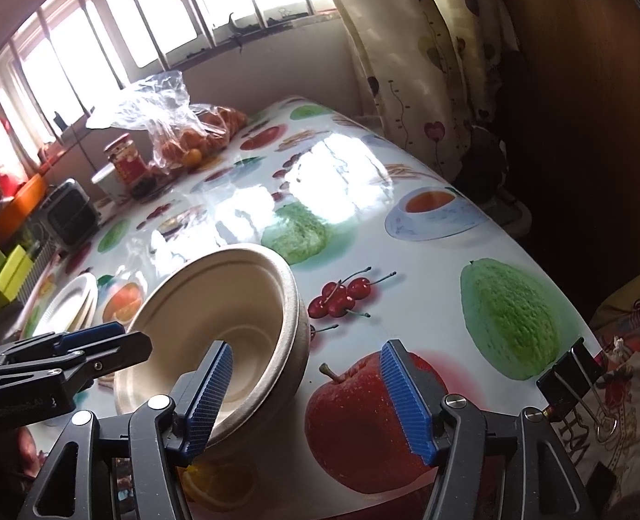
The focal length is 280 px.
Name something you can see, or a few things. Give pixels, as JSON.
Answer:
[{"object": "binder clip", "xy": [573, 373]}]

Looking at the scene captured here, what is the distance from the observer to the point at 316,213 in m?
0.279

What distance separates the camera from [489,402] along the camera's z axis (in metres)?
0.123

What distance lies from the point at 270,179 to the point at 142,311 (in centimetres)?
24.6

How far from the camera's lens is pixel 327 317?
0.195m

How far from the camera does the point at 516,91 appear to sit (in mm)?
589

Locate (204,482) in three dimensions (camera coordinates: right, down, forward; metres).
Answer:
(-0.071, 0.140, 0.128)

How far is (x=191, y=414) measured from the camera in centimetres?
6.8

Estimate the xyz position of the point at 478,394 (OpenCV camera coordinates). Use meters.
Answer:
(0.090, 0.073, 0.128)

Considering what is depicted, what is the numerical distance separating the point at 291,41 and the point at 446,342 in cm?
78.0

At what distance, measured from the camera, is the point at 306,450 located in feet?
0.445

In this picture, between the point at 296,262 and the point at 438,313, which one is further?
the point at 296,262

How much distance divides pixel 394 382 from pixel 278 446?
93 millimetres

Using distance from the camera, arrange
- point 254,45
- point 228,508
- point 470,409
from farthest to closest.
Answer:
point 254,45 > point 228,508 > point 470,409

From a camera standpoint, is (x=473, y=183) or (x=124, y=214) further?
(x=473, y=183)

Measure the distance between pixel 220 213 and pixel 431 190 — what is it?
24.7 centimetres

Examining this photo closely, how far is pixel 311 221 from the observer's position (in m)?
0.272

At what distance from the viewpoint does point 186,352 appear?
0.184 metres
